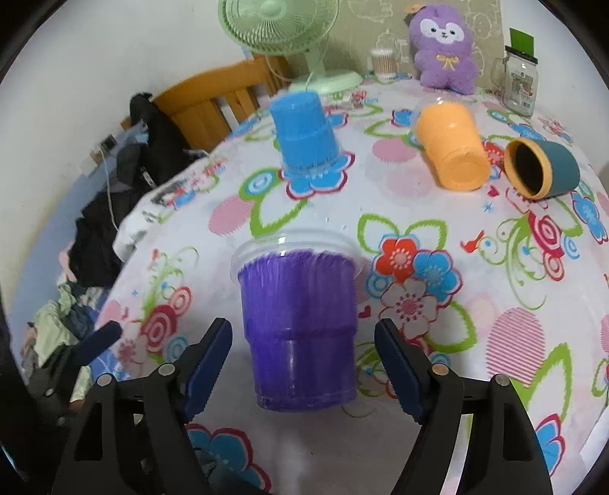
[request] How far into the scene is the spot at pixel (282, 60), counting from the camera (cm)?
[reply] Close to 45.4 cm.
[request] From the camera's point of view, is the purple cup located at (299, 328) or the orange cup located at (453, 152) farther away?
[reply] The orange cup is farther.
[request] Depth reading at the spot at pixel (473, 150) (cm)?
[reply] 14.0 cm, roughly.
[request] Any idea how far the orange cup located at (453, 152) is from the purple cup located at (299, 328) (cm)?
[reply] Just about 18.0 cm.
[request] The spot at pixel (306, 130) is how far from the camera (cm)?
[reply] Depth: 20.9 cm.
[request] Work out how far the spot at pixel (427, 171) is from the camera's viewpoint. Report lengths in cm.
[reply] Somewhere near 20.5 cm.
